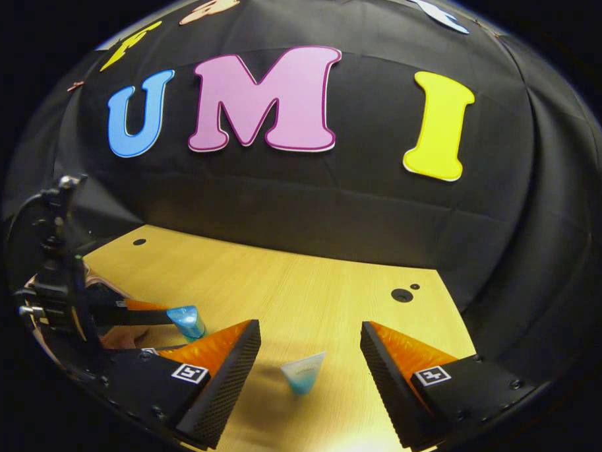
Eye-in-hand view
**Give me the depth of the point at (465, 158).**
38.4cm.

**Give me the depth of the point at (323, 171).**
47.5cm.

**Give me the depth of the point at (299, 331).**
35.2cm.

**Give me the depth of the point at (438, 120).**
35.8cm.

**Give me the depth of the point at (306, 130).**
42.8cm.

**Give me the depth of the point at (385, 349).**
9.6cm.

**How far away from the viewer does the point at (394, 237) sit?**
52.9cm.

